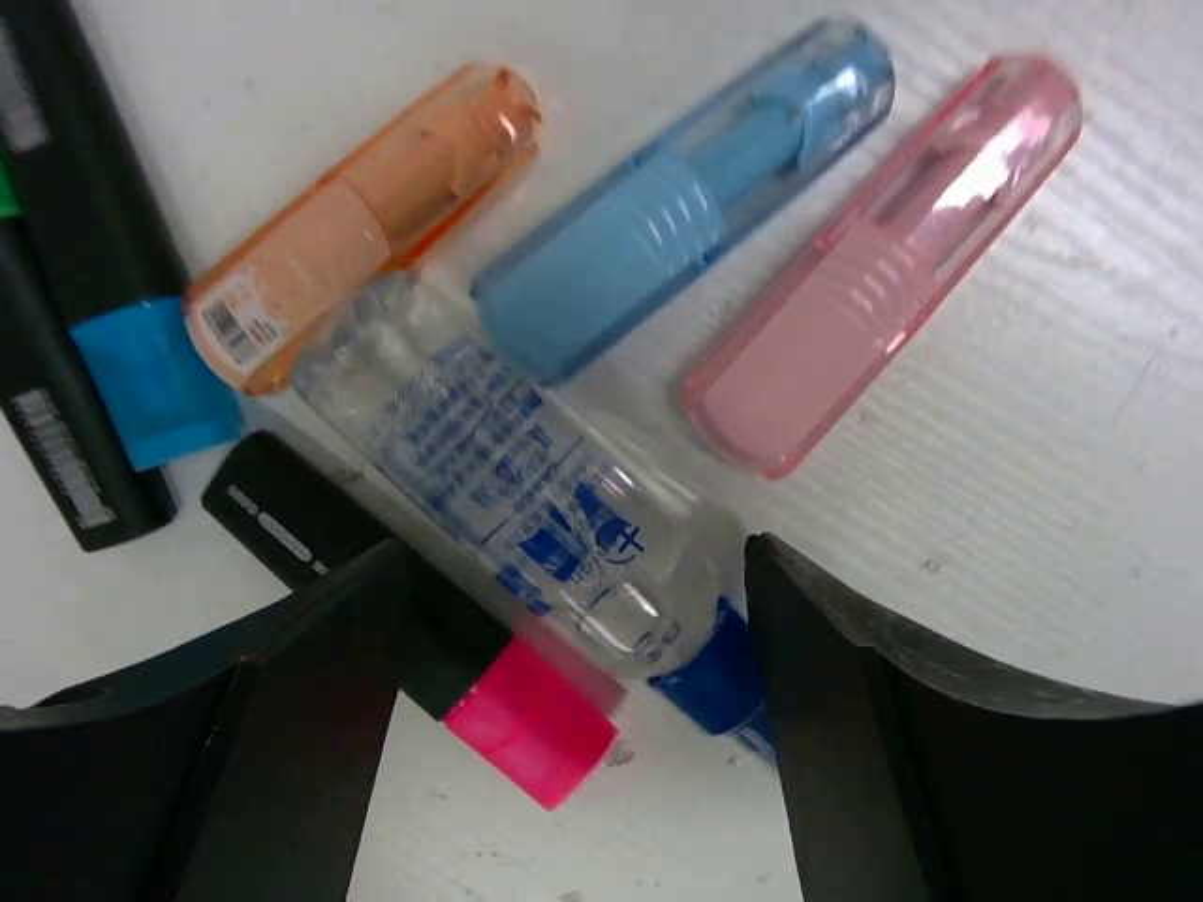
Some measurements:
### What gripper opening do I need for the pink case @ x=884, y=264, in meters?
The pink case @ x=884, y=264: about 0.024 m.

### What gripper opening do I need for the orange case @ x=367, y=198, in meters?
The orange case @ x=367, y=198: about 0.021 m.

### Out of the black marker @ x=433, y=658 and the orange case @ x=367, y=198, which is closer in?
Closer: the orange case

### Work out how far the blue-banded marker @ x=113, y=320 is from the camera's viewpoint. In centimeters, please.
Roughly 14.8 cm.

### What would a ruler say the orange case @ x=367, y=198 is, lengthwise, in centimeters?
close to 8.4 cm

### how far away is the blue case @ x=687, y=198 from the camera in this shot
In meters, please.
It's about 0.131 m away.

